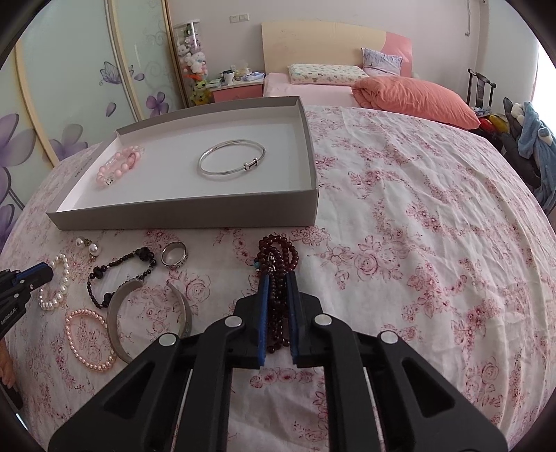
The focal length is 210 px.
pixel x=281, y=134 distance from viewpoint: 24.8 centimeters.
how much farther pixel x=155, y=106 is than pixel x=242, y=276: 124.7 centimeters.
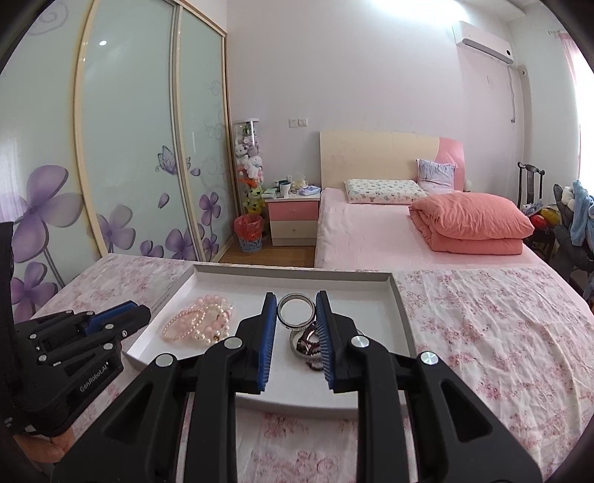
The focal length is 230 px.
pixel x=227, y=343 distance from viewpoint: 7.4 centimeters.
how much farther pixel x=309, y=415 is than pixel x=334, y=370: 9.4 centimeters.
